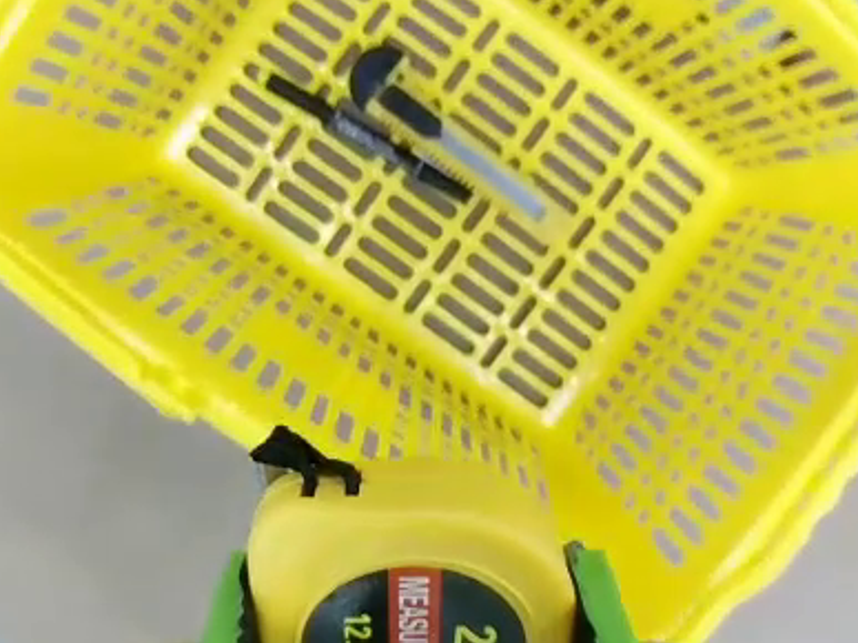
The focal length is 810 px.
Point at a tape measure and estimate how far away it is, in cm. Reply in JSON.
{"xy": [411, 586], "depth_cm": 11.5}
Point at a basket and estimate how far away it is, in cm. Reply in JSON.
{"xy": [681, 353], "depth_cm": 39.3}
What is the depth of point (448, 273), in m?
0.44
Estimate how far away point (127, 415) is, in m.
0.46
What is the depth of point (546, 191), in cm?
43.9
